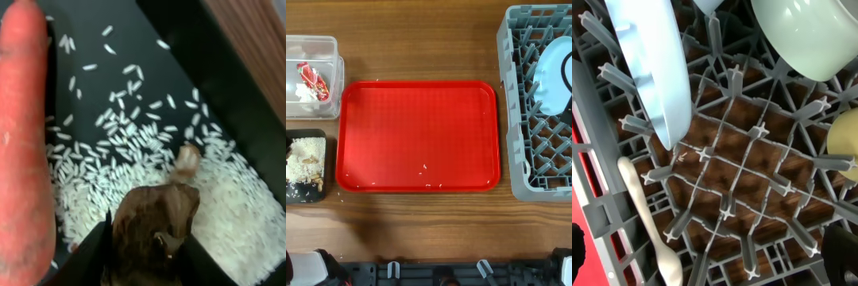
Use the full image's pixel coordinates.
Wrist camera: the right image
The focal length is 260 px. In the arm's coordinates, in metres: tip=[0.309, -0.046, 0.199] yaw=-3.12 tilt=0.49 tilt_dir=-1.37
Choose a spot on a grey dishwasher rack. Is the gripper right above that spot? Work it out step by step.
Grey dishwasher rack: at (724, 159)
Going straight down, the gripper lands at: (719, 181)
Offset right in the picture ≈ 0.006 m
Offset up in the picture ≈ 0.026 m
Picture right, in the arm's axes = (cos(yaw), sin(yaw)) = (cos(-3.12), sin(-3.12)) = (-1.000, -0.022)
Picture up, in the arm's axes = (-sin(yaw), cos(yaw)) = (0.022, -1.000)
Move = offset right × picture right + offset up × picture up = 0.006 × (-1.000, -0.022) + 0.026 × (0.022, -1.000) = (-0.005, -0.026) m
Goal = tip + move = (0.309, -0.046) + (-0.005, -0.026) = (0.304, -0.072) m
Distance to move = √((-0.005)² + (-0.026)²) = 0.026 m
Lined up (within 0.02 m)? 0.026 ≥ 0.02, so no
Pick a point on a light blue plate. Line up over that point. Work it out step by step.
Light blue plate: at (652, 64)
Going straight down, the gripper lands at: (719, 181)
Offset right in the picture ≈ -0.027 m
Offset up in the picture ≈ 0.075 m
Picture right, in the arm's axes = (cos(yaw), sin(yaw)) = (cos(-3.12), sin(-3.12)) = (-1.000, -0.022)
Picture up, in the arm's axes = (-sin(yaw), cos(yaw)) = (0.022, -1.000)
Move = offset right × picture right + offset up × picture up = -0.027 × (-1.000, -0.022) + 0.075 × (0.022, -1.000) = (0.029, -0.074) m
Goal = tip + move = (0.309, -0.046) + (0.029, -0.074) = (0.338, -0.120) m
Distance to move = √(0.029² + (-0.074)²) = 0.079 m
Lined up already (within 0.02 m)? 0.079 ≥ 0.02, so no
